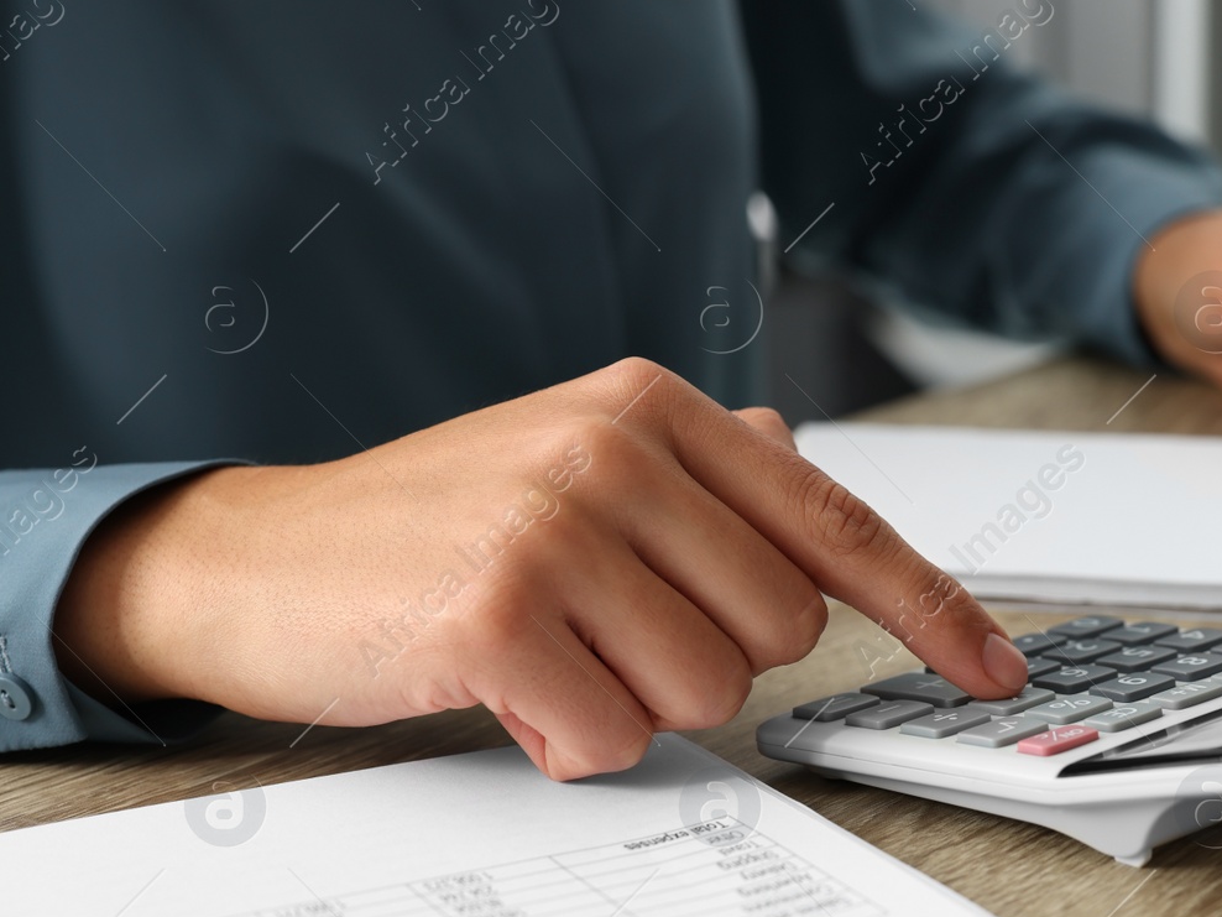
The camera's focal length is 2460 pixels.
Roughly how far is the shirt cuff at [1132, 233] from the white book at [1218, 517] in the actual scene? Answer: ~241mm
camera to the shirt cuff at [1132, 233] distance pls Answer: 849mm, roughly.
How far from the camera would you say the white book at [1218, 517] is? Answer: I'd estimate 631mm.
